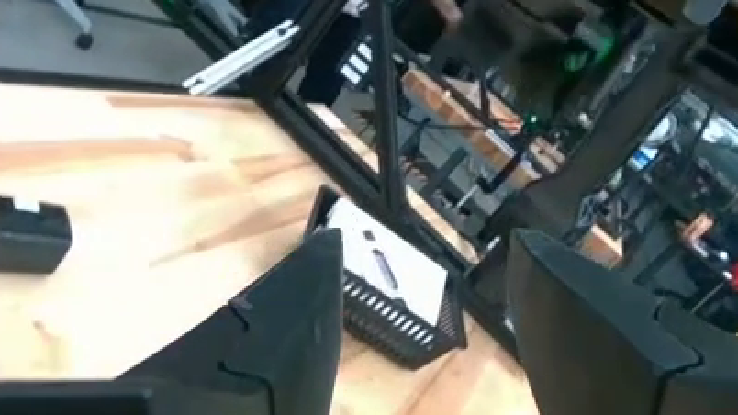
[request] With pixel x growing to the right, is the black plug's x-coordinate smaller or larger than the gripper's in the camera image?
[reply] smaller
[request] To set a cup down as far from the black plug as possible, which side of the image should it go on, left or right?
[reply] right
